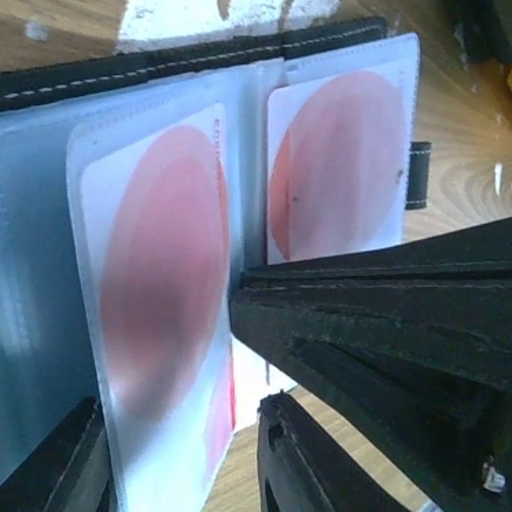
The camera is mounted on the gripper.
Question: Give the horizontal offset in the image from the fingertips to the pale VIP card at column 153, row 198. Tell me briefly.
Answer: Around 0.6 cm to the left.

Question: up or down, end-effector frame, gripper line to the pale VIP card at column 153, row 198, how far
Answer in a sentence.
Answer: Go 3.8 cm up.

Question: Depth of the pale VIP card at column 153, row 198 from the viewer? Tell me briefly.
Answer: Close to 9.2 cm.

